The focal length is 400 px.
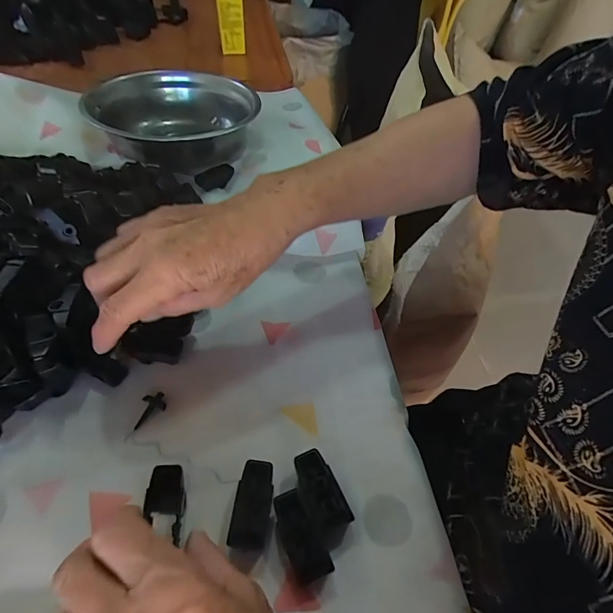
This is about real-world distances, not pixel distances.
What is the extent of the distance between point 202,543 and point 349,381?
0.513ft

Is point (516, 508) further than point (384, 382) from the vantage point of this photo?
No

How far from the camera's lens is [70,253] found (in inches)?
12.72

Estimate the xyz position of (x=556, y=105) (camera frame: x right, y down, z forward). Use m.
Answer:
(0.159, -0.127, 0.251)

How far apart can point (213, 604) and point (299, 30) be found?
146.3 cm

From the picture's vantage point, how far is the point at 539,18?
1.835 metres

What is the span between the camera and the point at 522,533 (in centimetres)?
25.1

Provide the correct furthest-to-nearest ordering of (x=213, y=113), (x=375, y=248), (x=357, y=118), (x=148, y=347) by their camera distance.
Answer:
1. (x=357, y=118)
2. (x=213, y=113)
3. (x=375, y=248)
4. (x=148, y=347)

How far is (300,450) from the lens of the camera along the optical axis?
288 mm

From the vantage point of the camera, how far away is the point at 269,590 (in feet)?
0.768

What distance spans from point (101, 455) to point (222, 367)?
0.105m

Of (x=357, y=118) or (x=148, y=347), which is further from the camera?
(x=357, y=118)

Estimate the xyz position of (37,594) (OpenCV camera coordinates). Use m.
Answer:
(-0.153, 0.164, 0.225)

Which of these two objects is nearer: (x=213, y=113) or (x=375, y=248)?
(x=375, y=248)

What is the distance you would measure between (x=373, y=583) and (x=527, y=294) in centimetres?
113.7

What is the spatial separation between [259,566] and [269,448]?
0.072 meters

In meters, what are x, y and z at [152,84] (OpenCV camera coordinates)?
(-0.209, -0.300, 0.536)

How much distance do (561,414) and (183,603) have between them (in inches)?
9.00

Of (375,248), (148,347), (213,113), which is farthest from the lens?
(213,113)

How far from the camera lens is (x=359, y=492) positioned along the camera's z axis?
0.272m

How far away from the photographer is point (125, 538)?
182 mm

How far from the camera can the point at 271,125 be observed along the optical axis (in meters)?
0.534

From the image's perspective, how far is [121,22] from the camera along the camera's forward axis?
82.0 cm
